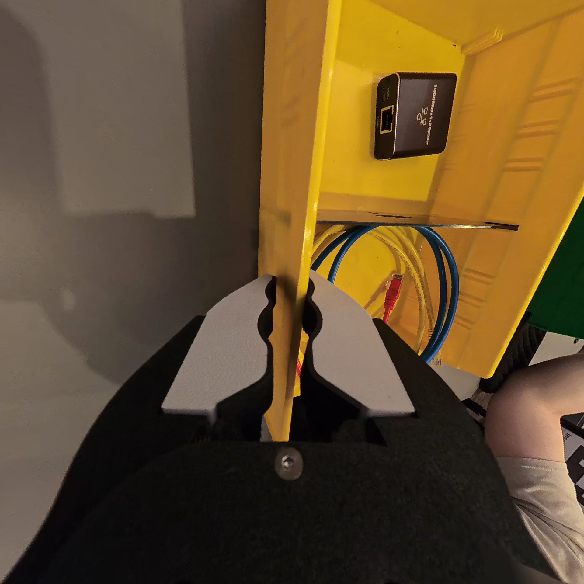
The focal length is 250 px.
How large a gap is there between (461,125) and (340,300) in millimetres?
230

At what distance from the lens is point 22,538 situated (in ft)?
0.68

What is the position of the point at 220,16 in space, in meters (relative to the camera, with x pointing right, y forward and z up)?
(-0.040, 0.136, 0.152)

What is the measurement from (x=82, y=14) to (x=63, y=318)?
0.534 ft

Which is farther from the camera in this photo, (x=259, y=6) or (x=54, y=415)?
(x=54, y=415)

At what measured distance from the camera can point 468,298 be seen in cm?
23.3

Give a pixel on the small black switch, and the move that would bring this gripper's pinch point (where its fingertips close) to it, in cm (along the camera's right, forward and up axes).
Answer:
(414, 115), offset (9.1, 3.7, 12.2)

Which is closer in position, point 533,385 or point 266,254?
point 266,254

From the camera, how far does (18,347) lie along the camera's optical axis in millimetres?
156

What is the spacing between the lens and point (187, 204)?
0.538ft

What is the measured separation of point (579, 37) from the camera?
6.16 inches

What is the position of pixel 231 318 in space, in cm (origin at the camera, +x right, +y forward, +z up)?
(-2.3, 9.3, -1.0)

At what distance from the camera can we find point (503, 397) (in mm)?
475

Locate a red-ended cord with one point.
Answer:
[393,293]

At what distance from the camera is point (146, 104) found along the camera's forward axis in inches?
5.40

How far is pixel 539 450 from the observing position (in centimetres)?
42.3

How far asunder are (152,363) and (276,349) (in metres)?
0.09

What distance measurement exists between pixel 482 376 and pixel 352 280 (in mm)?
152

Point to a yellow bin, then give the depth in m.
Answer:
(293, 158), 0.111 m

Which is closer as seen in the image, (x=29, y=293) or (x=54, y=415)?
(x=29, y=293)

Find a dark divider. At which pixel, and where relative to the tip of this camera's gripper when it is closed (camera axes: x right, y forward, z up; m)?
(417, 225), offset (0.085, 0.021, 0.036)
